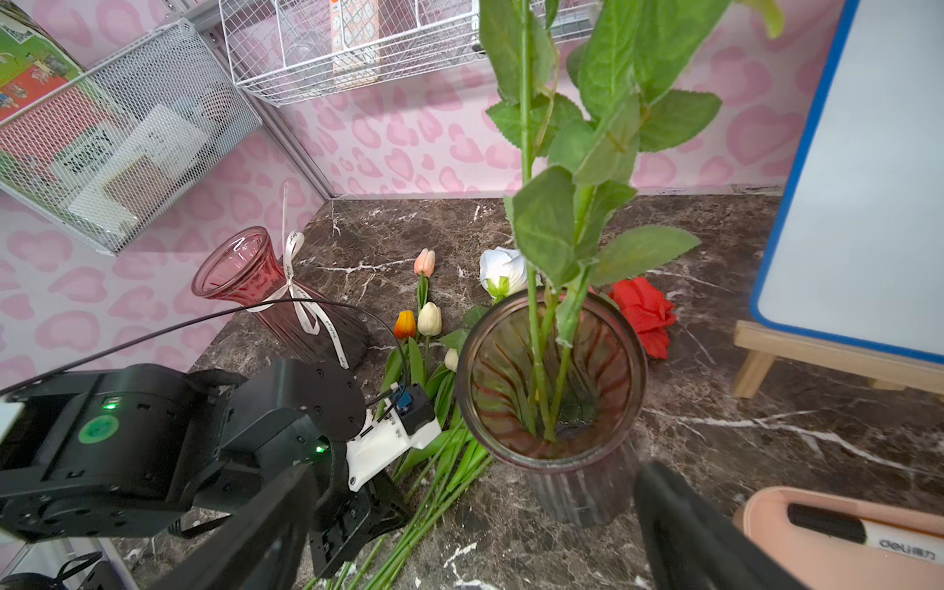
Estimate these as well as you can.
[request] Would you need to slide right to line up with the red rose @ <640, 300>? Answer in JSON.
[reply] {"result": true}
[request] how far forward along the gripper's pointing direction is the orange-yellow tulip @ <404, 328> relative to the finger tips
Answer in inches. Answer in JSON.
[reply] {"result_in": 13.9}
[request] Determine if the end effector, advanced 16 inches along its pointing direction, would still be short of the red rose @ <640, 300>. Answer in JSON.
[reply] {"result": false}
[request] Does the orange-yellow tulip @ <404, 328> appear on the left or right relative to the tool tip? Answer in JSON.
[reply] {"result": "left"}
